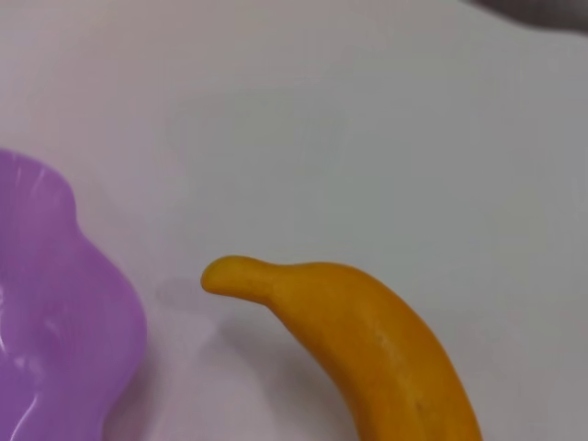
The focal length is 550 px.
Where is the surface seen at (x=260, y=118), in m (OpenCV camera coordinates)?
(-0.024, -0.062, 0.335)

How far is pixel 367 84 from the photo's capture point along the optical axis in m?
0.363

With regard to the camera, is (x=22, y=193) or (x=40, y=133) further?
(x=40, y=133)

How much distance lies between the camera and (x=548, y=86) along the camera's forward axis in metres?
0.381

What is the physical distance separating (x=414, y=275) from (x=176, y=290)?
0.119 meters

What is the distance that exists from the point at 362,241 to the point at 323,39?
0.528 ft

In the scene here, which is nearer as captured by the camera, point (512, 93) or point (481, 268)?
point (481, 268)

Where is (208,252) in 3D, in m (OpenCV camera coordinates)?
(-0.046, 0.015, 0.277)

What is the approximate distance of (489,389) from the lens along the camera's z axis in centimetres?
25.5

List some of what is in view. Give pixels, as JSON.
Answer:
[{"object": "banana", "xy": [367, 344]}]

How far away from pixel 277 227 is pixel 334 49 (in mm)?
152

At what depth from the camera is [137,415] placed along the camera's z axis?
228 millimetres

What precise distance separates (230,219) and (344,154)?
0.084 metres

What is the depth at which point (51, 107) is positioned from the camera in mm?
317

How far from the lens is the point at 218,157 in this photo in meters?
0.312

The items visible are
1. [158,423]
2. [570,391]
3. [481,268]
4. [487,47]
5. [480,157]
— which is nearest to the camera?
[158,423]

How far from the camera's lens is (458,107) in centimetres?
36.2

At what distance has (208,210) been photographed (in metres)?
0.291
